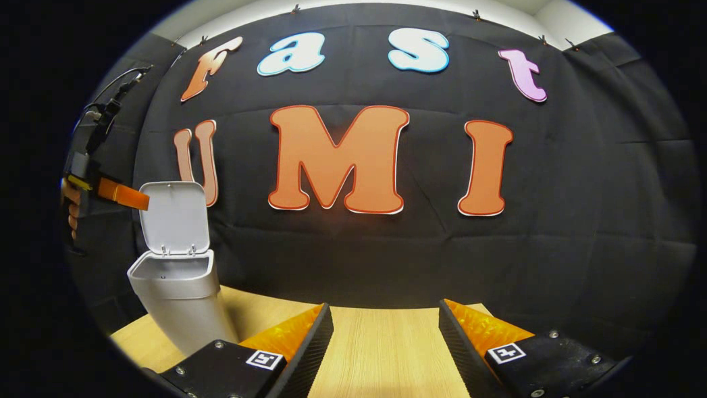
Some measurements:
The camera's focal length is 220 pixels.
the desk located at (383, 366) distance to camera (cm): 37.3
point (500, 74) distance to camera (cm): 53.4
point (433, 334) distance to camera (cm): 49.8
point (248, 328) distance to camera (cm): 49.6
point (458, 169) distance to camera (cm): 60.0
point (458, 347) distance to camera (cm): 8.4
